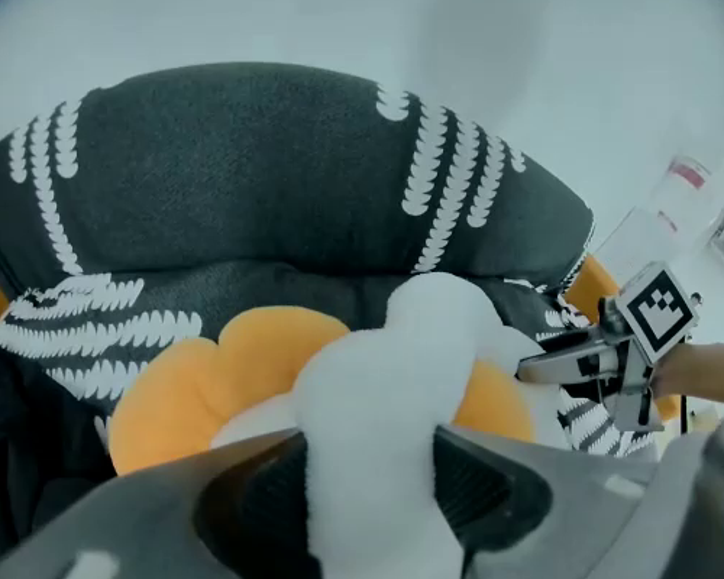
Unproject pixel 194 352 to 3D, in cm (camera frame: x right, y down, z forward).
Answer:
(-14.6, 5.1, 15.9)

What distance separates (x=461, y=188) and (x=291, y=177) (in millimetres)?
261

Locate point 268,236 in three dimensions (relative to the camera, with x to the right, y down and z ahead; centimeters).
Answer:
(-13.4, -7.8, 30.4)

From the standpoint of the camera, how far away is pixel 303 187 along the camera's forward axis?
28.1 cm

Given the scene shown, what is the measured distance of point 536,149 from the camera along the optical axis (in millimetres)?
370

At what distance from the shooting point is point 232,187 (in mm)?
254

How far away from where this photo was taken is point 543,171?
37.9 cm

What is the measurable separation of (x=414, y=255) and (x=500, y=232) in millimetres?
193

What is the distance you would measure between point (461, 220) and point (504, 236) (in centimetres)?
12.8

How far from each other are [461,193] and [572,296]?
59.8cm

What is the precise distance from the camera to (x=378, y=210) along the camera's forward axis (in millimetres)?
324

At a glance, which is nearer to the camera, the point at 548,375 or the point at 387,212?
the point at 548,375

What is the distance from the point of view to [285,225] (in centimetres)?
30.3

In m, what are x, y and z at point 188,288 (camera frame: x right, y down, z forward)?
(-0.235, -0.007, 0.257)

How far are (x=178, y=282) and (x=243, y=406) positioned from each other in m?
0.222

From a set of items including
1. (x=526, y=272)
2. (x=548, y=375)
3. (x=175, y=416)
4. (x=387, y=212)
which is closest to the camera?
(x=175, y=416)

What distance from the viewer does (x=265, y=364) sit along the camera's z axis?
0.547 feet

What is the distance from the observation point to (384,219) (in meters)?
0.335

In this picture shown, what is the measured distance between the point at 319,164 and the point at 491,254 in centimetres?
37.2

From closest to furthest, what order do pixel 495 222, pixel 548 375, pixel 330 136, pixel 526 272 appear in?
1. pixel 548 375
2. pixel 330 136
3. pixel 495 222
4. pixel 526 272

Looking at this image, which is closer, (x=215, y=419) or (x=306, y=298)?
(x=215, y=419)

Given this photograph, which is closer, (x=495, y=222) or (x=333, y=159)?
(x=333, y=159)

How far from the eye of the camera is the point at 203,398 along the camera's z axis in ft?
0.438
